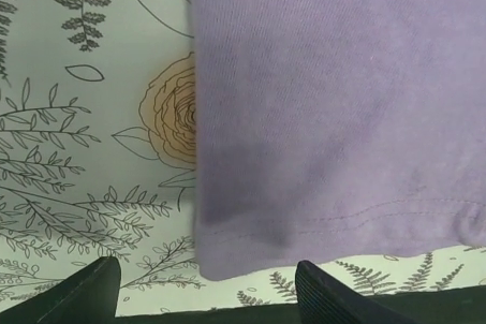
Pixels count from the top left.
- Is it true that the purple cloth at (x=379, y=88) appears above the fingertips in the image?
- Yes.
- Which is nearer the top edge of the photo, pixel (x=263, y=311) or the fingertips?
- The fingertips.
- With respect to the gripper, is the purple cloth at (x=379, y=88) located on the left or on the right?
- Right.
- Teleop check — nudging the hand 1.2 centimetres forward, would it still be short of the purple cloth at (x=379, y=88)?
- yes
